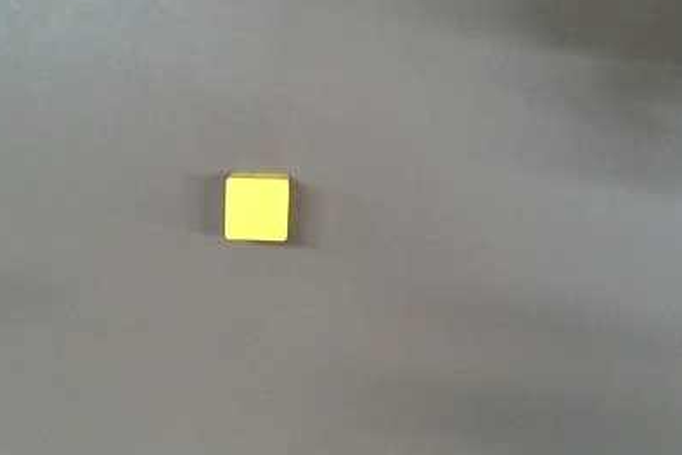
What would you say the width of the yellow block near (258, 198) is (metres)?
0.05 metres.
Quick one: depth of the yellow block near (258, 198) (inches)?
21 inches.
